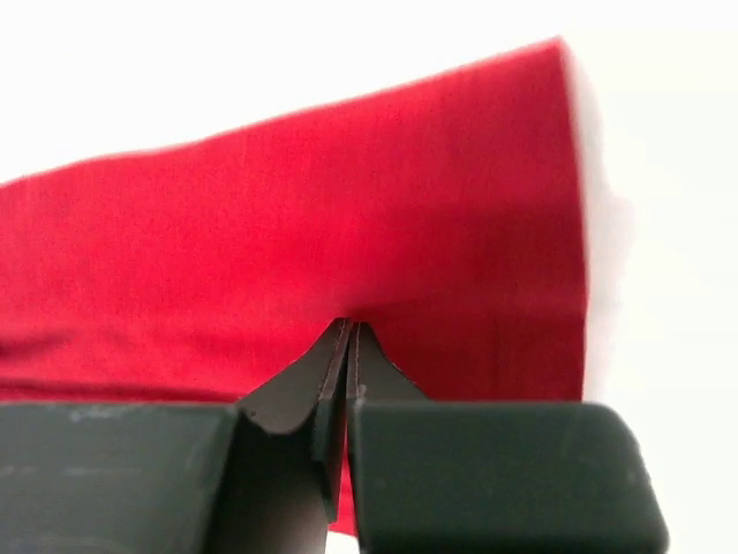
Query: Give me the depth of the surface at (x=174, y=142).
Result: Roughly 14.8 cm
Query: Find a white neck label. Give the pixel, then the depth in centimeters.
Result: Not found
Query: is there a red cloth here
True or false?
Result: True
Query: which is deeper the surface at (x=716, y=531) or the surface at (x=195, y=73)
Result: The surface at (x=716, y=531)
